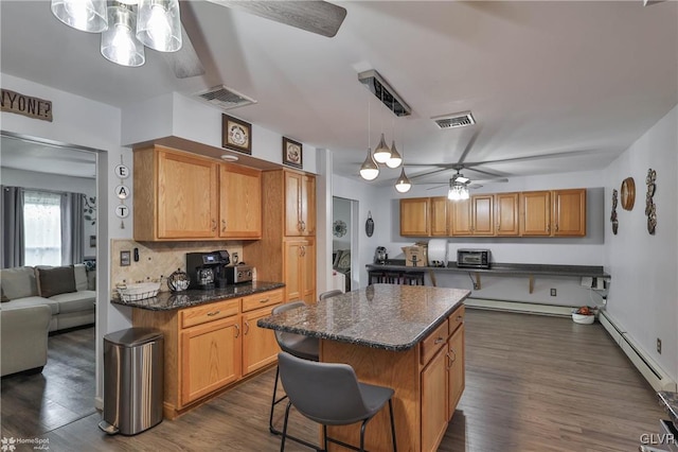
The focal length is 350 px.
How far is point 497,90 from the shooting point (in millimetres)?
2518

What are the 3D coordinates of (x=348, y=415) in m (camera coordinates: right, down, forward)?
(0.04, 0.85, 1.57)

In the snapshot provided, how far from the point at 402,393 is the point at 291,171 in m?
2.71

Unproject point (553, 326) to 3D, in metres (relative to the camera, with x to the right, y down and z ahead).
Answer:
(3.20, 1.49, 5.20)

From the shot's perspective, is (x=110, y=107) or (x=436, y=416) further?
(x=110, y=107)

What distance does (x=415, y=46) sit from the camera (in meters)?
1.93

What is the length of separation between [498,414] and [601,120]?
8.85ft

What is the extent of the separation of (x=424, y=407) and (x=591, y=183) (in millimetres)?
5459

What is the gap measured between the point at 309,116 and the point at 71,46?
168cm

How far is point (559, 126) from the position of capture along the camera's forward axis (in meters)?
3.32

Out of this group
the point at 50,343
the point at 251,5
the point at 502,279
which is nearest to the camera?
the point at 251,5

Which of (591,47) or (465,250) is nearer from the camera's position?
(591,47)

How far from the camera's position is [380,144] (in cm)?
240

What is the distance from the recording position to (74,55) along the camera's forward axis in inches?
80.7

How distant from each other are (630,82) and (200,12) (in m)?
2.73

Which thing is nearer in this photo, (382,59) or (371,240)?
(382,59)

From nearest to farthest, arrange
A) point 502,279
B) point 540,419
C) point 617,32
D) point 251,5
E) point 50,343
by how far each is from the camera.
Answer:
point 251,5, point 617,32, point 540,419, point 50,343, point 502,279

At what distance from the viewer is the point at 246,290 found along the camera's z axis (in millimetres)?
3316

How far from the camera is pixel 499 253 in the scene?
6.34m

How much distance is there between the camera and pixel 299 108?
114 inches

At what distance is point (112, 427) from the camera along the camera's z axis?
2479 millimetres

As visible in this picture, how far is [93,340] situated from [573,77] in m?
5.83

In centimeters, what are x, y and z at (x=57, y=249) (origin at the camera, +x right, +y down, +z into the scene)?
(-484, 41, 599)
